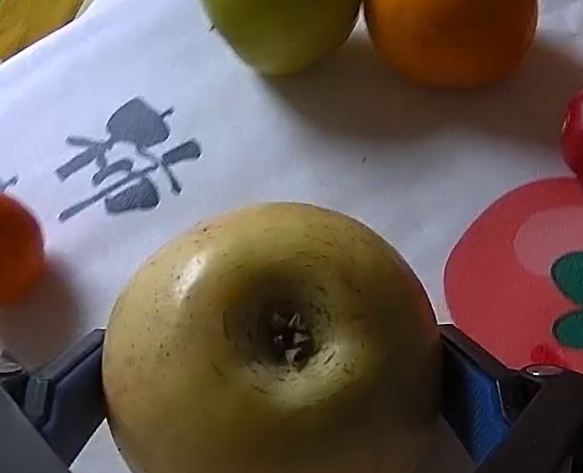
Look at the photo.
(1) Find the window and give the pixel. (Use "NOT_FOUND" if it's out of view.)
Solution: NOT_FOUND
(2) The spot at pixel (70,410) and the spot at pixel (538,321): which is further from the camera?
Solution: the spot at pixel (538,321)
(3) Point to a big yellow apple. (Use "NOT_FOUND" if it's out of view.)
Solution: (273,366)
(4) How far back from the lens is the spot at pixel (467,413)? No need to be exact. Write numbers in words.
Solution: eleven centimetres
